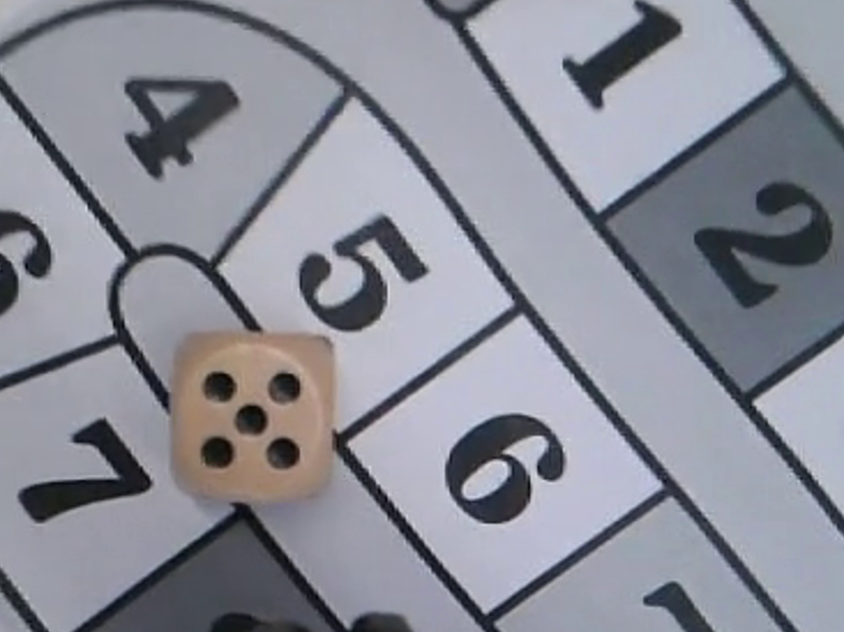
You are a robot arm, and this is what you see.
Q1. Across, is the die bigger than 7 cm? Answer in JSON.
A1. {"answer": false}

